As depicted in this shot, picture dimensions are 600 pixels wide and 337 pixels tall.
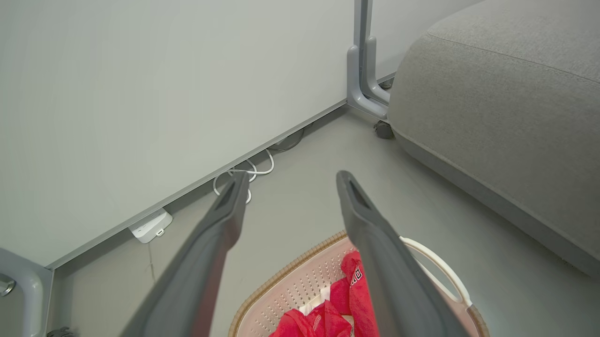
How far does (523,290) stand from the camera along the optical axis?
15.21 inches

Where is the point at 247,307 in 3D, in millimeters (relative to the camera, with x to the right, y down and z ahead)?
(-70, 202, 314)

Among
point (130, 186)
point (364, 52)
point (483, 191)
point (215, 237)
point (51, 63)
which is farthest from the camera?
point (364, 52)

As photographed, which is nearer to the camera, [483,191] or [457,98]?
[457,98]

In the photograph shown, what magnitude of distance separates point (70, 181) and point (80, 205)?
6.3 centimetres

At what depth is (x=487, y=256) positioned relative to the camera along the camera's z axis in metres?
0.440

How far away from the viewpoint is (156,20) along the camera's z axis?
1.242 feet

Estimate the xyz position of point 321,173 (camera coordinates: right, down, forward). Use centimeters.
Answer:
(6.6, 3.4, 66.0)

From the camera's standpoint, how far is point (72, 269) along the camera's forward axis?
0.562 m

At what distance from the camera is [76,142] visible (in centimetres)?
40.3

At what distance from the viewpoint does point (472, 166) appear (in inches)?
16.70

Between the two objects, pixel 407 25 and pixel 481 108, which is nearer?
pixel 481 108

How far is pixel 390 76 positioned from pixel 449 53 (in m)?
0.475

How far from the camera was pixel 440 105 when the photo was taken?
1.400 ft

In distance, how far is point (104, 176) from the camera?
0.463 meters

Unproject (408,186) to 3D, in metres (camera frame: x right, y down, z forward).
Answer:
(0.280, 0.065, 0.583)

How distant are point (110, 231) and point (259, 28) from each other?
58.5 centimetres

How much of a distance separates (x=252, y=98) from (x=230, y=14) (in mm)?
183

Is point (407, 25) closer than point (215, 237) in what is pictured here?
No

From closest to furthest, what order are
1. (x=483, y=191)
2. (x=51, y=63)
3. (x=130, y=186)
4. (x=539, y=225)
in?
1. (x=51, y=63)
2. (x=539, y=225)
3. (x=483, y=191)
4. (x=130, y=186)

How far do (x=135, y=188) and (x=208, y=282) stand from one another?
565 mm

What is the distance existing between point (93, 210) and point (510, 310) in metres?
0.835

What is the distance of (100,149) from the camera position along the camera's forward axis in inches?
17.01
